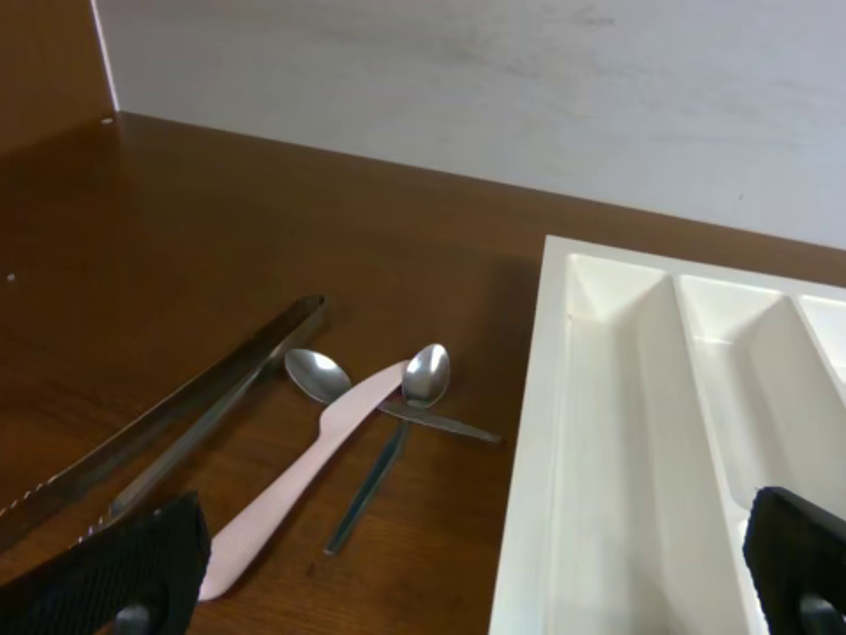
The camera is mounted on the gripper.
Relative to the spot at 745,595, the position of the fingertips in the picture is higher.
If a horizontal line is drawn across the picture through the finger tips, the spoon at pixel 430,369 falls above it.
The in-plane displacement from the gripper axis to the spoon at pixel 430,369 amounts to 2.9cm left and 9.9cm down.
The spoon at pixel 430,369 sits 23.6cm from the gripper's fingertips.
